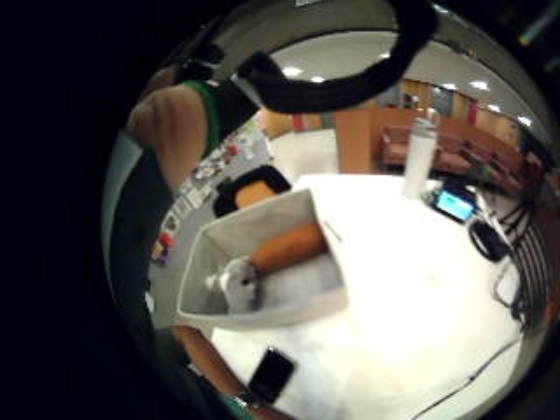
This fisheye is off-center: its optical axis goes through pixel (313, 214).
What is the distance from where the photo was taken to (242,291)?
0.28 metres

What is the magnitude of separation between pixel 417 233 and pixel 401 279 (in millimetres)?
153

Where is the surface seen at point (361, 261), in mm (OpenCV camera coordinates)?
(117, 115, 302)

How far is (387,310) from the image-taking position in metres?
0.21

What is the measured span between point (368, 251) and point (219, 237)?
1.391 feet

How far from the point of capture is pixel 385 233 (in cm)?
34.5

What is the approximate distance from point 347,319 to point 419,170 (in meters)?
0.46

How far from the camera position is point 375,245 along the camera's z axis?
1.068 ft

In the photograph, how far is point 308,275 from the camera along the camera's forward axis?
0.33 meters

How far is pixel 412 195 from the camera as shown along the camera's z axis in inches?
15.62

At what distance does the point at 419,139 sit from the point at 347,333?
1.748ft

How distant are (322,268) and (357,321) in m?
0.16

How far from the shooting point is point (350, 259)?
1.019 ft

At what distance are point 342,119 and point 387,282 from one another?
72.72 inches

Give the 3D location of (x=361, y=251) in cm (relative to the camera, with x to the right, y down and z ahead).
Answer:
(12.3, 9.4, 32.3)

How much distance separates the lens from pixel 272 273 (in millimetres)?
351

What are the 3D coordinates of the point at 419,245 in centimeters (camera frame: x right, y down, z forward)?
(29.1, 8.6, 29.5)

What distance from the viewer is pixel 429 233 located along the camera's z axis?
1.009 ft

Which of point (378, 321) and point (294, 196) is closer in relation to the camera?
point (378, 321)

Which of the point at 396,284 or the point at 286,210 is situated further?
the point at 286,210

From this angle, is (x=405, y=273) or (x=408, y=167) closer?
(x=405, y=273)
